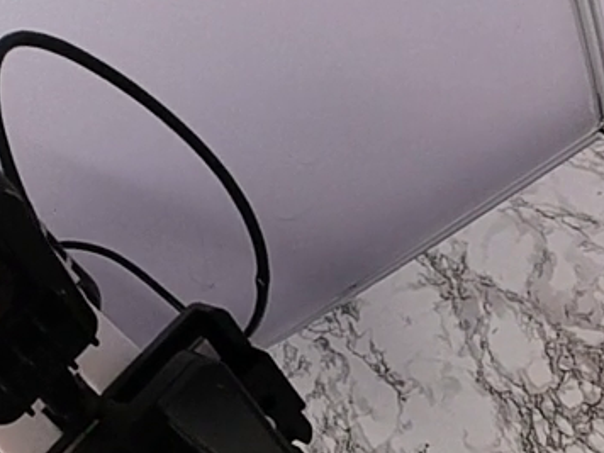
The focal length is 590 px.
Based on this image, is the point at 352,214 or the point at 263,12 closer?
the point at 263,12

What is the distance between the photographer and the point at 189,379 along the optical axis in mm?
145

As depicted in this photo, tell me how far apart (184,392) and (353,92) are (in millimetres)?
582

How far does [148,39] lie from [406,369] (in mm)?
446

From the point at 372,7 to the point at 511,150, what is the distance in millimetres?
294

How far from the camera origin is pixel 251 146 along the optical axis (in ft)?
2.21

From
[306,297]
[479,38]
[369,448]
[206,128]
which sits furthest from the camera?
[306,297]

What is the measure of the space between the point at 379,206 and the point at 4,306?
2.208ft

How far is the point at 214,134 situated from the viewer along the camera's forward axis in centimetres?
65.6

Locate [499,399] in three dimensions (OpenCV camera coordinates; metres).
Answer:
(0.189, 0.167, 0.525)

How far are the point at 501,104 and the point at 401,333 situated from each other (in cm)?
33.9

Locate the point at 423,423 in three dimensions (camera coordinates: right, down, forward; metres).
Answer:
(0.118, 0.195, 0.549)

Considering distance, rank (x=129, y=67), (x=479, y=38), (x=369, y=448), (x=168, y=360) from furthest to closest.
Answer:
1. (x=479, y=38)
2. (x=129, y=67)
3. (x=369, y=448)
4. (x=168, y=360)

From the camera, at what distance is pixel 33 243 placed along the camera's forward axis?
0.11m

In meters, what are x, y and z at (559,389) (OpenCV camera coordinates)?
(0.241, 0.153, 0.500)

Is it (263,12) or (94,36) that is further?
(263,12)

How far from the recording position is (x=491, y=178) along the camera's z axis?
0.79 meters

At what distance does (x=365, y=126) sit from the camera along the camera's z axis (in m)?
0.70

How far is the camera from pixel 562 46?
2.412 ft

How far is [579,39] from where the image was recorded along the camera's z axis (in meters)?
0.74

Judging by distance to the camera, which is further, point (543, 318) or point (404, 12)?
point (404, 12)

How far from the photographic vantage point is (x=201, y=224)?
2.297ft

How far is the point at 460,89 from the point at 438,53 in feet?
0.20
